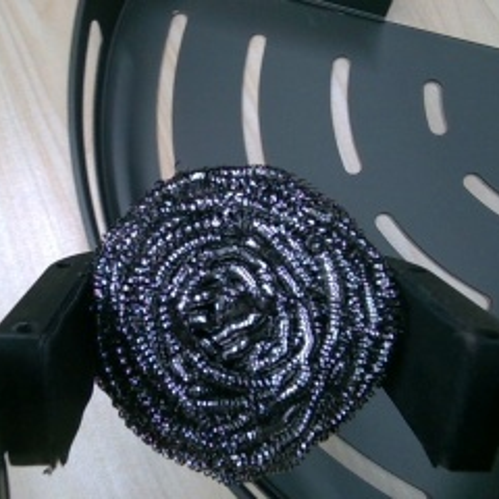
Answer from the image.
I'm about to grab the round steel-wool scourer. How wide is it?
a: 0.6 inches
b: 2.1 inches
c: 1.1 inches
b: 2.1 inches
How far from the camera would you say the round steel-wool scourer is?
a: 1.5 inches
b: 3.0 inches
b: 3.0 inches
